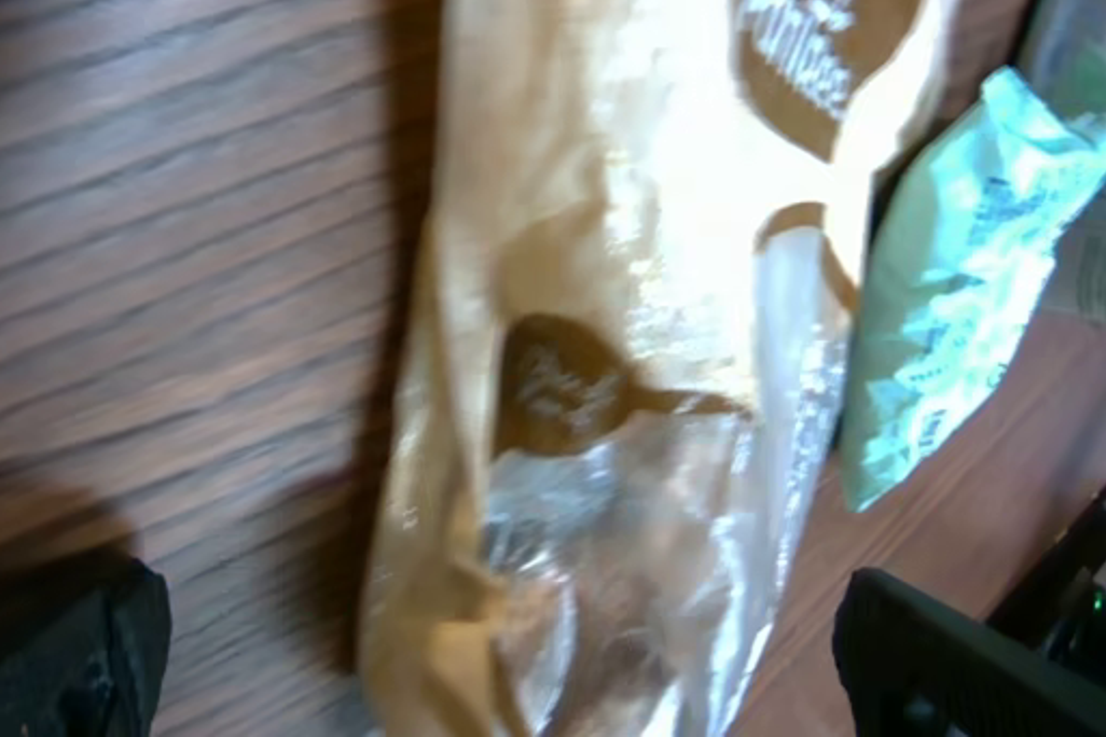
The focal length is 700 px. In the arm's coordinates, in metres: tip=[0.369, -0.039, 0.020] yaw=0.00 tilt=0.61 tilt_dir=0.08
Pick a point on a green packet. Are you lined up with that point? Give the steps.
Green packet: at (999, 184)
Spot straight below the gripper: (431, 542)
Error right in the image ~ 0.147 m
Error up in the image ~ 0.041 m
Image right, in the arm's axes = (cos(yaw), sin(yaw)) = (cos(0.00), sin(0.00)) = (1.000, 0.000)
Image up, in the arm's axes = (-sin(yaw), cos(yaw)) = (0.000, 1.000)
Move = error right * image right + error up * image up = 0.147 * (1.000, 0.000) + 0.041 * (0.000, 1.000) = (0.147, 0.041) m
Goal = tip + move = (0.369, -0.039) + (0.147, 0.041) = (0.516, 0.002) m
Distance to move = sqrt(0.147**2 + 0.041**2) = 0.153 m
Lined up (within 0.02 m)? 0.153 >= 0.02, so no
